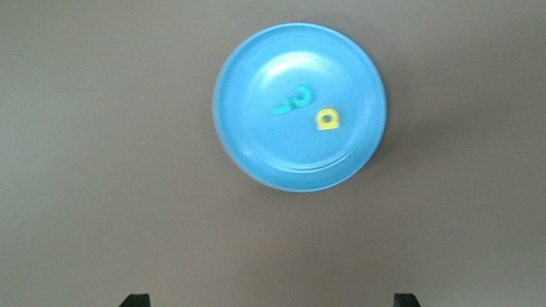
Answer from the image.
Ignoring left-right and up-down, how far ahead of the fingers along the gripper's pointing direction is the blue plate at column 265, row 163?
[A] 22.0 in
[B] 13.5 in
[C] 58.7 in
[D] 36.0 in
[B] 13.5 in
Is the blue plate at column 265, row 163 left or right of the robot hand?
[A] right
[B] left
[B] left
